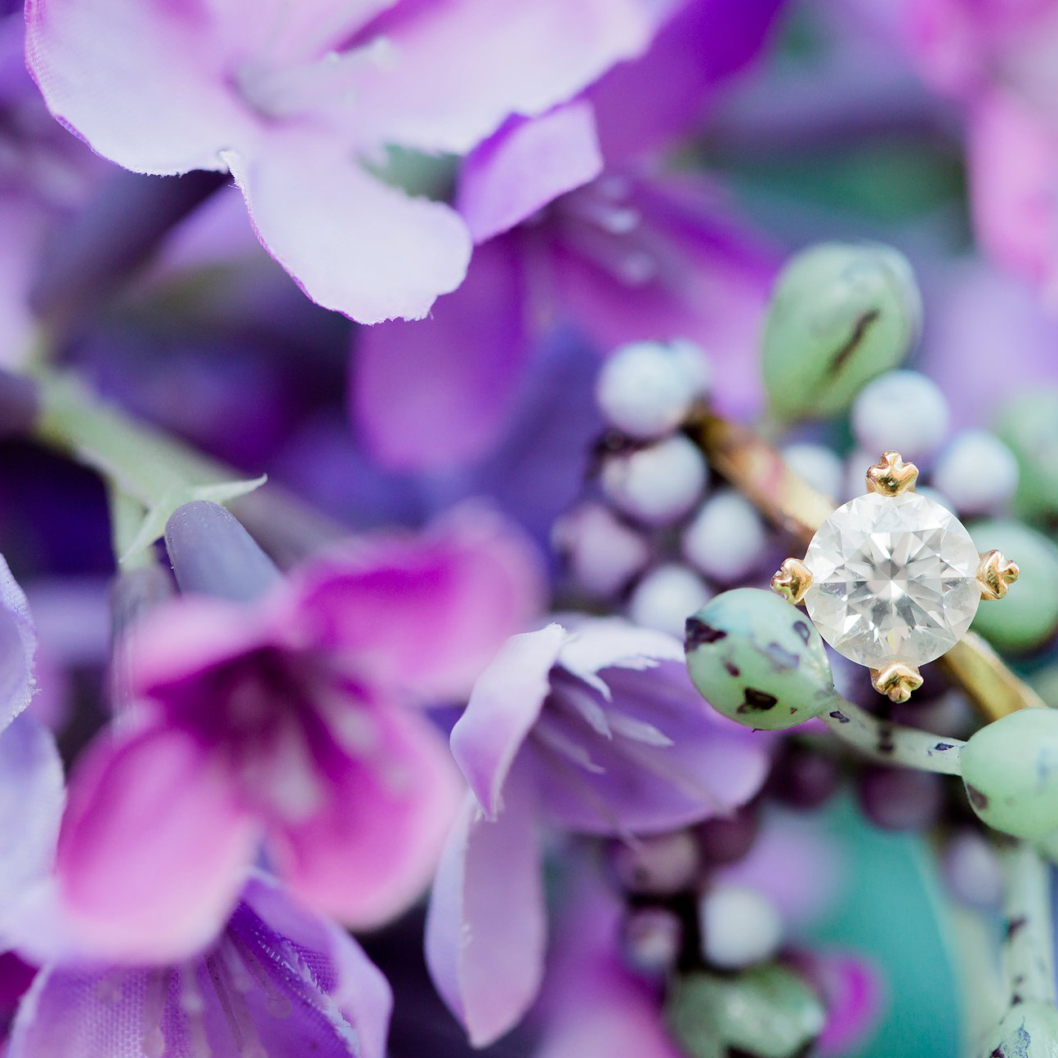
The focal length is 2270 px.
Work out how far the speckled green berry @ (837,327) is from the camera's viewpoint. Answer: 9.4 centimeters.
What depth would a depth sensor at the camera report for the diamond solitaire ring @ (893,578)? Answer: 8.5 centimeters.
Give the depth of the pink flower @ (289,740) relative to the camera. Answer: 9.1 centimeters.
